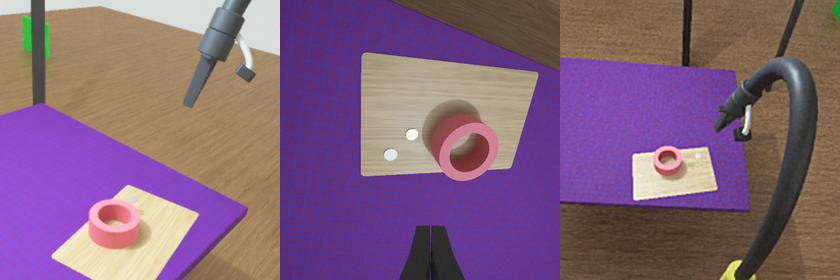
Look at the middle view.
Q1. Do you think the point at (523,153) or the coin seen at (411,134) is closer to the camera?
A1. the coin seen at (411,134)

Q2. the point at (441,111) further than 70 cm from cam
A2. no

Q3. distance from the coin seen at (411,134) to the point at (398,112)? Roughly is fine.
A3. roughly 5 cm

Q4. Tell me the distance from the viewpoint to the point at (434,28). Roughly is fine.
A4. roughly 34 cm

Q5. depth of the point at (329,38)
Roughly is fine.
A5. roughly 31 cm

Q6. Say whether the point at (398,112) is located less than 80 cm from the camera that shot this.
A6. yes

